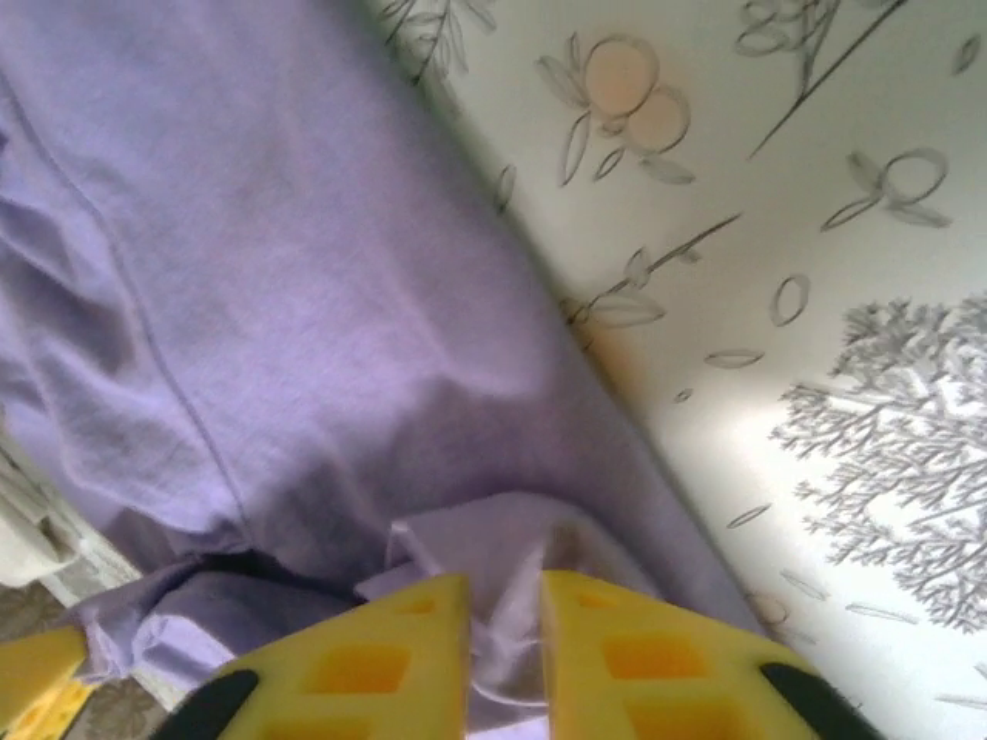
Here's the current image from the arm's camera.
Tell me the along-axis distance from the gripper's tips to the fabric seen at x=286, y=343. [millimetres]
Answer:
60
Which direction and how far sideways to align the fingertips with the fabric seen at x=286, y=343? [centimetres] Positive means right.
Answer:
-5.0
